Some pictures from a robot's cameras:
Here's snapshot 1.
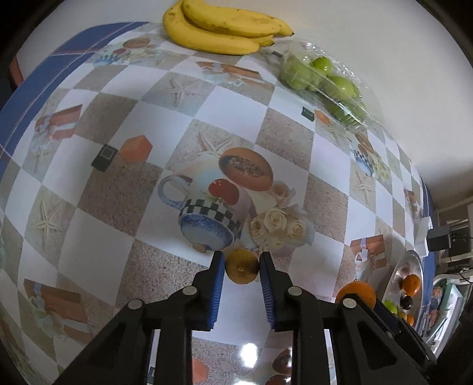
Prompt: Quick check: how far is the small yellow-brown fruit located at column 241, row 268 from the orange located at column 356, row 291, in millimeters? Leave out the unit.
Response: 90

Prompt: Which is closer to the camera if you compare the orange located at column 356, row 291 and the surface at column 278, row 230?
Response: orange located at column 356, row 291

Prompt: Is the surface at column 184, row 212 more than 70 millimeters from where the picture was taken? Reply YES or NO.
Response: YES.

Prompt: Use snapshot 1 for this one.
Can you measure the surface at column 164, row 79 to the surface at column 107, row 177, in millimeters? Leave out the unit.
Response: 130

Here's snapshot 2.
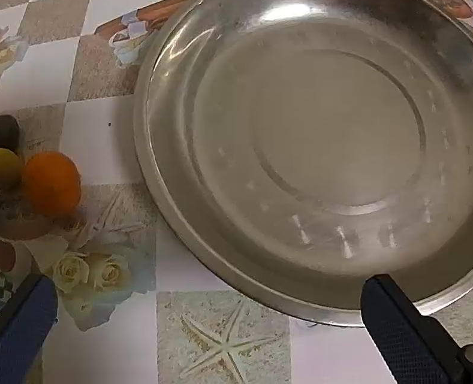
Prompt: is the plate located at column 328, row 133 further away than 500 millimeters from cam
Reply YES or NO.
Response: NO.

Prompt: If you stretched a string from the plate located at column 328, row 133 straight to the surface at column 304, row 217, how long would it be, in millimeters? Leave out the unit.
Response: 54

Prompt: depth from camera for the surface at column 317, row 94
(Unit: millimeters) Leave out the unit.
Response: 219

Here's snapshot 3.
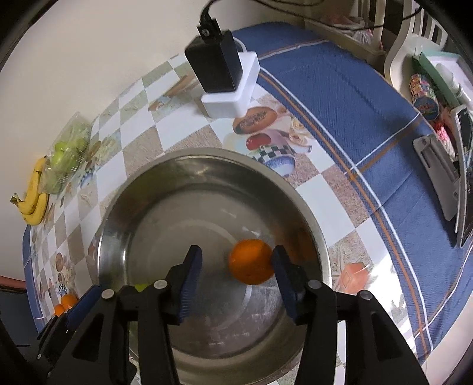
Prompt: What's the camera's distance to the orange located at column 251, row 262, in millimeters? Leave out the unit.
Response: 120

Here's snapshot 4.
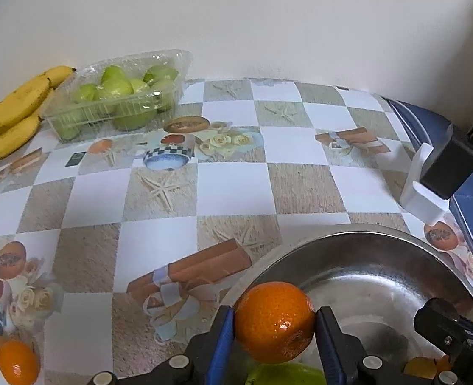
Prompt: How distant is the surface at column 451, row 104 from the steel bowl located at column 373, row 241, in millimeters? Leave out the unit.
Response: 466

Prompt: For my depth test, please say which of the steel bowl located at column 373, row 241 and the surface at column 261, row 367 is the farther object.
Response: steel bowl located at column 373, row 241

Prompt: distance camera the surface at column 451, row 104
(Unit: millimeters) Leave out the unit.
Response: 387

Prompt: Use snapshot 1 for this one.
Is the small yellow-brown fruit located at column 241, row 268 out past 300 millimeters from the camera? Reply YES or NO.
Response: NO.

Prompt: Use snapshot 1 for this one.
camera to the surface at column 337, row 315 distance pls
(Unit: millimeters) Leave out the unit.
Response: 62

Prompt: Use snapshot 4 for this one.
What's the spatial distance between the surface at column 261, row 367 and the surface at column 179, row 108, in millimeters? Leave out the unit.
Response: 297

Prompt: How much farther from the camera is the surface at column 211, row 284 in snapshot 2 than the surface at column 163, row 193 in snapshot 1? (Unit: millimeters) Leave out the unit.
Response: 46

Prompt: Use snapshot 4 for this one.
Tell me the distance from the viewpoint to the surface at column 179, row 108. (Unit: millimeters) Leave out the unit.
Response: 318

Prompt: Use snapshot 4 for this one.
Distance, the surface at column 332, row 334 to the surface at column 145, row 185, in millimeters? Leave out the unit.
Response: 199

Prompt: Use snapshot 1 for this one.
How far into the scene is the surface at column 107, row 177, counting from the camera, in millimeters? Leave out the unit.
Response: 123

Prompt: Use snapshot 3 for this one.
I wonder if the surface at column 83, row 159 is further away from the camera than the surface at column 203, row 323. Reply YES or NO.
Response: YES.

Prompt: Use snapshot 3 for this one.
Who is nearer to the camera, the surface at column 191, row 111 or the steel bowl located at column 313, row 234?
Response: steel bowl located at column 313, row 234

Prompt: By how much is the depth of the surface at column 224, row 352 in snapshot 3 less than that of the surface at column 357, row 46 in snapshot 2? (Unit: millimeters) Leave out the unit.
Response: 99

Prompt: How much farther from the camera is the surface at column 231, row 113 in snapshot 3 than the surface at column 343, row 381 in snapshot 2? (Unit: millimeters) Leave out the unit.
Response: 27

